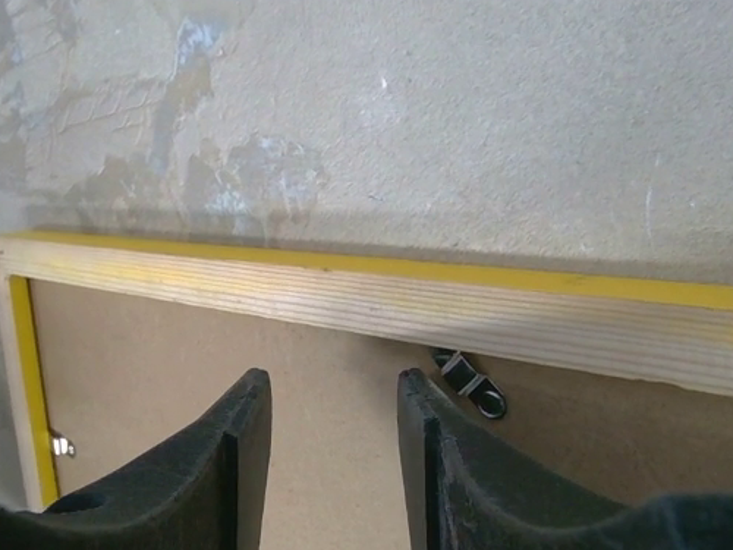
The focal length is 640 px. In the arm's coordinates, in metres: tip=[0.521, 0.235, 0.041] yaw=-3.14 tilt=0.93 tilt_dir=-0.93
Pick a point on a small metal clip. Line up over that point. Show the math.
Small metal clip: at (469, 383)
Where the gripper would land: (376, 367)
Offset right in the picture ≈ 0.027 m
Offset up in the picture ≈ 0.001 m
Picture right, in the arm's axes = (cos(yaw), sin(yaw)) = (cos(-3.14), sin(-3.14)) = (-1.000, -0.002)
Picture up, in the arm's axes = (-sin(yaw), cos(yaw)) = (0.002, -1.000)
Move = offset right × picture right + offset up × picture up = 0.027 × (-1.000, -0.002) + 0.001 × (0.002, -1.000) = (-0.027, -0.001) m
Target = tip + move = (0.521, 0.235) + (-0.027, -0.001) = (0.494, 0.234) m
Distance to move = √((-0.027)² + (-0.001)²) = 0.027 m
Lined up before moving (within 0.02 m)? 0.027 ≥ 0.02, so no
